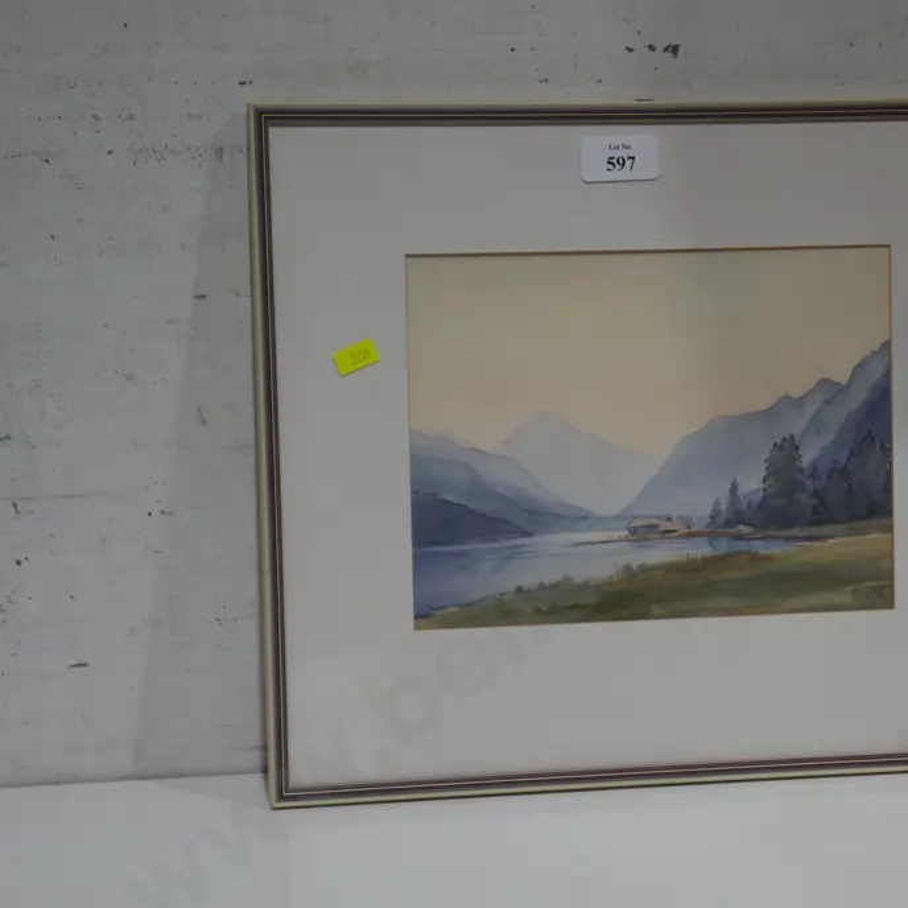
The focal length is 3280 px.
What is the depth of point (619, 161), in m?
1.62
